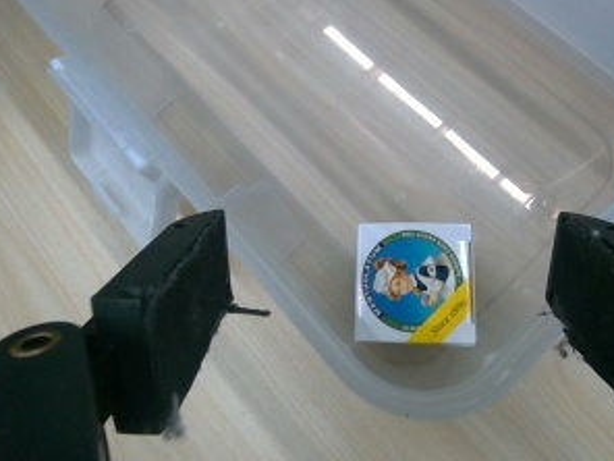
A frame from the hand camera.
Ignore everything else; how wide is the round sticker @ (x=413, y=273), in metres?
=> Approximately 0.037 m.
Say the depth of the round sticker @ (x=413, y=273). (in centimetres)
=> Approximately 17.1 cm.
